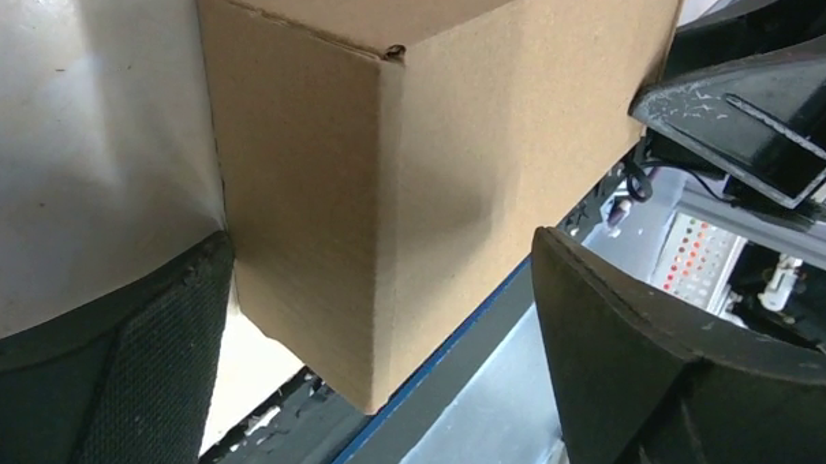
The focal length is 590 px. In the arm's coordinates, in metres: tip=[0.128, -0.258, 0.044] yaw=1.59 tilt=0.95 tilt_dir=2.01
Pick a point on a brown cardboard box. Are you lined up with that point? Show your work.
Brown cardboard box: pixel (430, 62)
Going straight down, the gripper lands at: (386, 241)
Offset right in the picture ≈ -0.012 m (measured in the arm's xy plane; from this camera angle, the point appears right of the landing spot)
Offset up in the picture ≈ 0.056 m
Picture right, in the arm's axes = (cos(yaw), sin(yaw)) = (cos(1.59), sin(1.59)) = (-0.019, 1.000)
Picture up, in the arm's axes = (-sin(yaw), cos(yaw)) = (-1.000, -0.019)
Move = offset right * picture right + offset up * picture up = -0.012 * (-0.019, 1.000) + 0.056 * (-1.000, -0.019) = (-0.056, -0.013) m
Goal = tip + move = (0.128, -0.258) + (-0.056, -0.013) = (0.072, -0.271) m
Length of the move = sqrt((-0.056)^2 + (-0.013)^2) = 0.057 m
Lined up (within 0.02 m)? 0.057 >= 0.02, so no
